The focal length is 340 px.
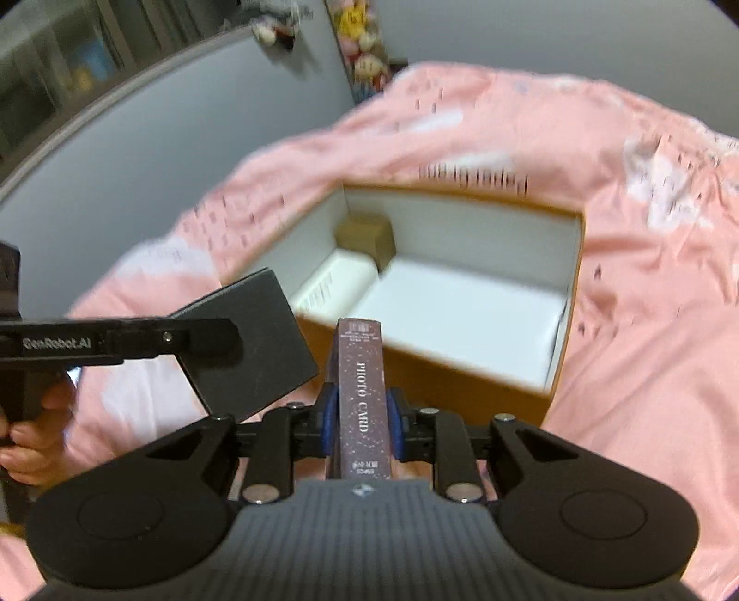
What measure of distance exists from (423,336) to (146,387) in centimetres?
31.6

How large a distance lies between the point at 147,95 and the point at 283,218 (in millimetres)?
1114

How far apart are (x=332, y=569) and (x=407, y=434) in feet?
0.205

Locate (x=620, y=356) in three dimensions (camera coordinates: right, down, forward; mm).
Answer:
(225, 38, 239)

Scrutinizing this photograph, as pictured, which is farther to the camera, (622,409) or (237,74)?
(237,74)

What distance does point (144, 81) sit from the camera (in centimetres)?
95.4

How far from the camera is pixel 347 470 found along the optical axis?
0.345 feet

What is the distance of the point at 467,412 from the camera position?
23.6cm

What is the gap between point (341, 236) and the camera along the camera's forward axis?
0.443 m

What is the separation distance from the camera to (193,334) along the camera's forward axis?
16.3 cm

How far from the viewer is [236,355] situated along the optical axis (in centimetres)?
18.9

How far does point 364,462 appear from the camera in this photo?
107mm

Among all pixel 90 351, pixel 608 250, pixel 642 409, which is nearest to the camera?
pixel 90 351

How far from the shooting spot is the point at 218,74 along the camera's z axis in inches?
47.21

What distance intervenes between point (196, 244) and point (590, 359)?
630mm

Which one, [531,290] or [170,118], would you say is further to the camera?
[170,118]

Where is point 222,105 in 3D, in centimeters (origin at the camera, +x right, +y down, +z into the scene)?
(-64.2, -95.1, 129.0)

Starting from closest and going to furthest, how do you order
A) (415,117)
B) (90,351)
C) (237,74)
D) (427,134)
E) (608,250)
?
(90,351)
(608,250)
(427,134)
(415,117)
(237,74)

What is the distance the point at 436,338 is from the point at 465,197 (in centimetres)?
15.7

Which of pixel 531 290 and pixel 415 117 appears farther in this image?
pixel 415 117

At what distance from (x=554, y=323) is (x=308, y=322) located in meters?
0.261

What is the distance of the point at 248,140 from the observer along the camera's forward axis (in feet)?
4.852

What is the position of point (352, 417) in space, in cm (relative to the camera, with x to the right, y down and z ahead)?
(-0.4, 3.7, 12.0)
